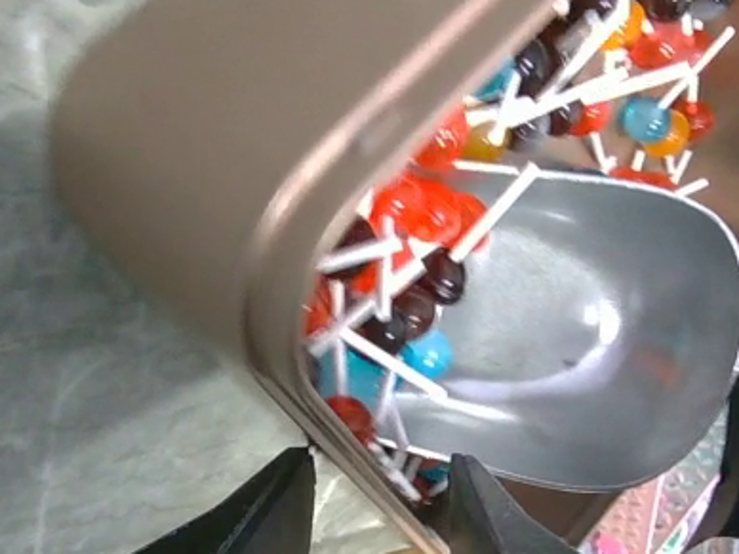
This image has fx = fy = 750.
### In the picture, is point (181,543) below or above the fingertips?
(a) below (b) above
a

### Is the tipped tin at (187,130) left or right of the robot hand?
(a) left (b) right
a

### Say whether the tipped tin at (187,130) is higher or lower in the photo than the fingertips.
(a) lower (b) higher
b

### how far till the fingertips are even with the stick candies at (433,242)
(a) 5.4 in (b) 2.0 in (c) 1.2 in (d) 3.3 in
b

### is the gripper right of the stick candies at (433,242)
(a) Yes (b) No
b

